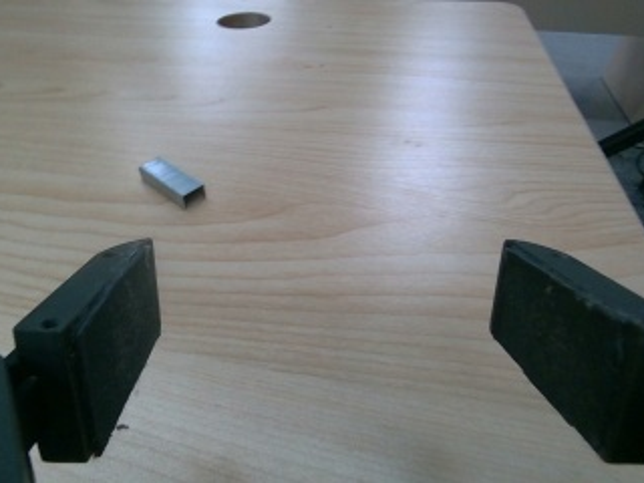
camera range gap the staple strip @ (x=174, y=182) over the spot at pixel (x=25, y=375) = 13.7 cm
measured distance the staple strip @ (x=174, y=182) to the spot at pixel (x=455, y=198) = 12.9 cm
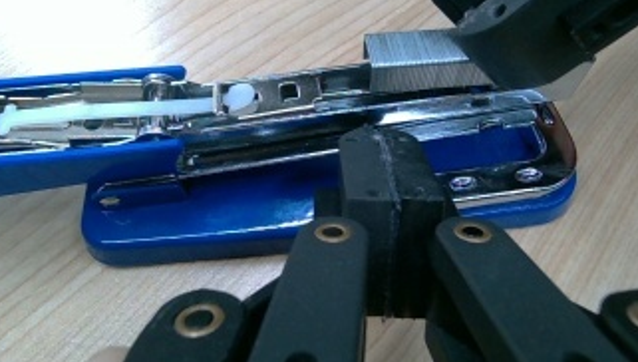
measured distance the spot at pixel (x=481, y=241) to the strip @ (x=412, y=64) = 5.0 cm
